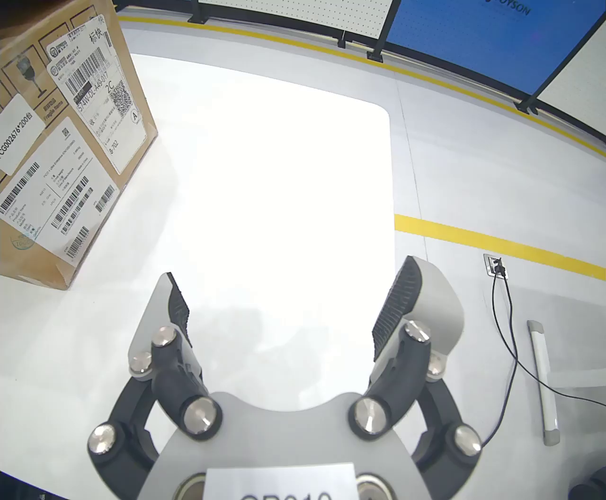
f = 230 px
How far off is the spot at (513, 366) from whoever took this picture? 784 mm from the camera.
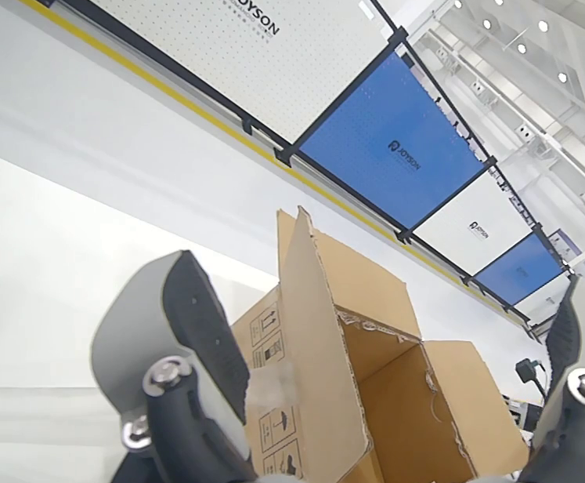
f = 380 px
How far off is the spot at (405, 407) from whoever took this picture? 578 mm from the camera.
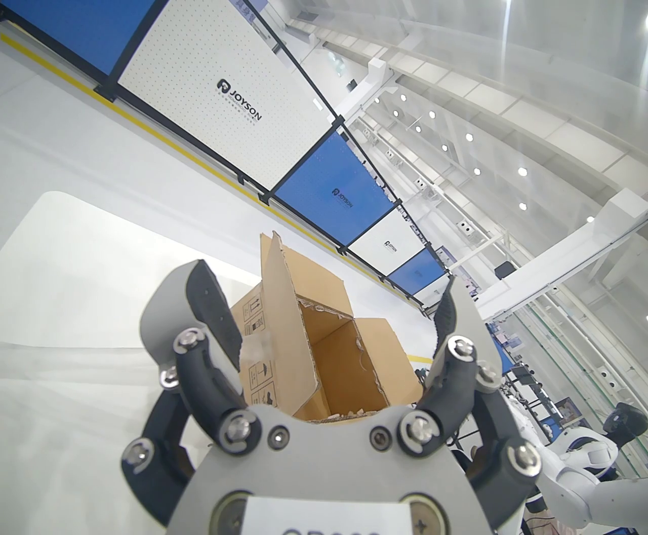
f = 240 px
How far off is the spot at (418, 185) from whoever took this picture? 6754 mm from the camera.
